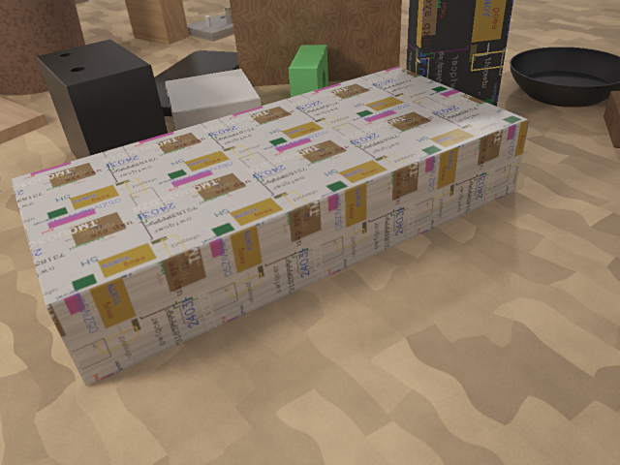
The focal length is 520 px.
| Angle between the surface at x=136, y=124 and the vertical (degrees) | 0 degrees |
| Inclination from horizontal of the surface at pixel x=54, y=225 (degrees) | 0 degrees |
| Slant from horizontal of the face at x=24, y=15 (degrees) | 87 degrees |
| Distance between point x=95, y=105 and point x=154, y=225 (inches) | 5.3 inches |
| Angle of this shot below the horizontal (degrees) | 36 degrees |
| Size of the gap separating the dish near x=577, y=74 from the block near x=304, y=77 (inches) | 6.1 inches |
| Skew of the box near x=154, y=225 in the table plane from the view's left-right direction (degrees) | 31 degrees |
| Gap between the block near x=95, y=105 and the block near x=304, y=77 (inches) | 4.5 inches |
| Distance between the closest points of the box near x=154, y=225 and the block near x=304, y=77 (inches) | 2.4 inches |
